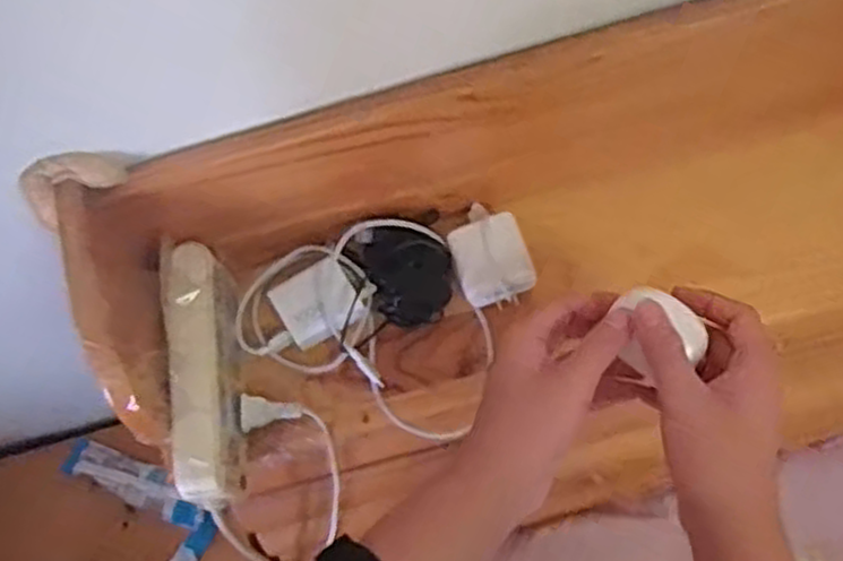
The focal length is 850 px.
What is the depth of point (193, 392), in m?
0.546
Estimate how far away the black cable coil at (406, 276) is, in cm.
63.0
